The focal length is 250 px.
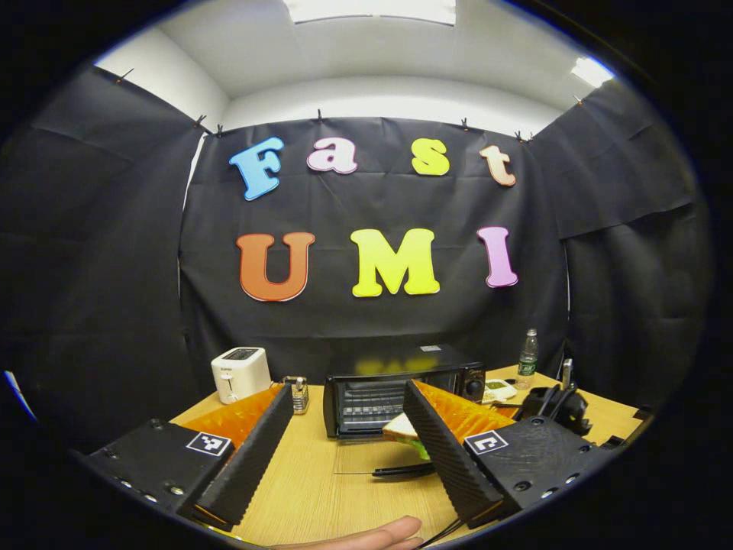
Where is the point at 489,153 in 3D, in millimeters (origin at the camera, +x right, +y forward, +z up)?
(628, 970, 688)

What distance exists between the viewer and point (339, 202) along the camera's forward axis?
93.4 cm

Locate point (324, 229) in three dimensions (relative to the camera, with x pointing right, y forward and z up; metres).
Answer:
(-0.159, 0.914, 0.199)

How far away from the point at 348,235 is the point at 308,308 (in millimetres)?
347

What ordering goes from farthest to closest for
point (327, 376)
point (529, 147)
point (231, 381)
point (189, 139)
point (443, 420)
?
point (529, 147), point (189, 139), point (231, 381), point (327, 376), point (443, 420)

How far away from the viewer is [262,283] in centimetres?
84.2

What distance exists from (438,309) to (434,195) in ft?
1.773

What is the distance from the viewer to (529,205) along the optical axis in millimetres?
928

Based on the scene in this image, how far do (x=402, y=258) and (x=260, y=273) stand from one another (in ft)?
1.768

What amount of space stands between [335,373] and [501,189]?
43.06 inches

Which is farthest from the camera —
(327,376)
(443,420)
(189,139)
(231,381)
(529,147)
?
(529,147)

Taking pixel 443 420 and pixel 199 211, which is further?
pixel 199 211

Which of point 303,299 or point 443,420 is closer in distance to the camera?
point 443,420

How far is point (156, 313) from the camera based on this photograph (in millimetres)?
596

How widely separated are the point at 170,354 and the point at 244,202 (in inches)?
29.00

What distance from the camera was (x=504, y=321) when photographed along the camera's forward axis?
0.887 meters

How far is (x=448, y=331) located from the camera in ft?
2.844

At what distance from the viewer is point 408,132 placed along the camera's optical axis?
3.226 ft

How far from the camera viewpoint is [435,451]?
0.078 metres

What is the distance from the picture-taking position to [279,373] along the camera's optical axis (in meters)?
0.796

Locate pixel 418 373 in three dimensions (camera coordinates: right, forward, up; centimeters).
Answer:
(10.0, 41.6, -20.7)

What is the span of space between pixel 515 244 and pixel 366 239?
2.133 ft

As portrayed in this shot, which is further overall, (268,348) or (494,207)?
(494,207)
